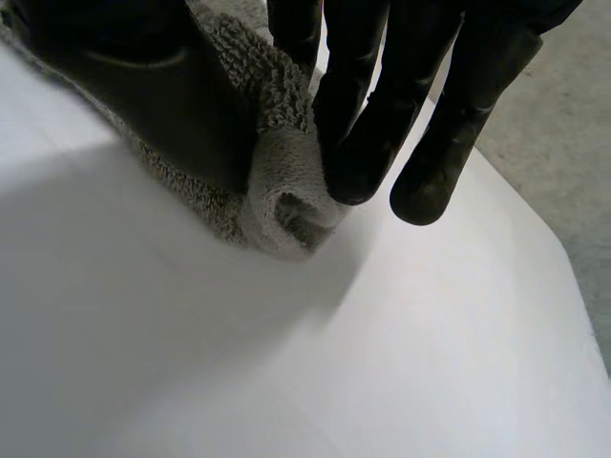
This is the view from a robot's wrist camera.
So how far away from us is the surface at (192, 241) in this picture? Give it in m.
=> 0.119 metres or so.
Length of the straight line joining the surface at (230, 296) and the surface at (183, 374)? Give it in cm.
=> Straight line: 2.7 centimetres.
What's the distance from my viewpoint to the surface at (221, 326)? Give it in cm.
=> The surface at (221, 326) sits about 11.2 centimetres away.
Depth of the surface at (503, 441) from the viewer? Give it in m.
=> Roughly 0.172 metres from the viewpoint.
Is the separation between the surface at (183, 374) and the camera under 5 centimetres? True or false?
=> False
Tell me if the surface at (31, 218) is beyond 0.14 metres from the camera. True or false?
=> False
